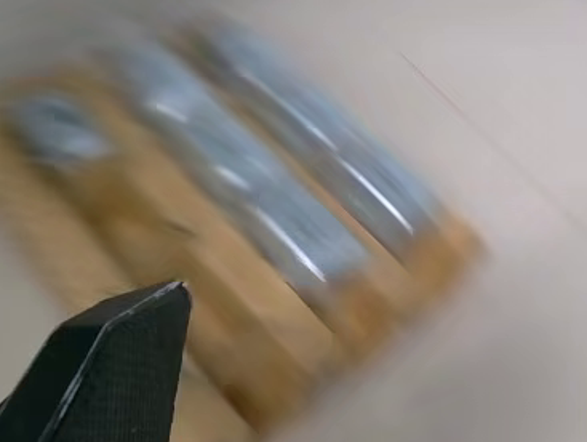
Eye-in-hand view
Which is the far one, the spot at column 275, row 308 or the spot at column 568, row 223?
The spot at column 568, row 223
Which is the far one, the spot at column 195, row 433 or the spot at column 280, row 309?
The spot at column 280, row 309
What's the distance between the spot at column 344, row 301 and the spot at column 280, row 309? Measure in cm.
2.4 centimetres
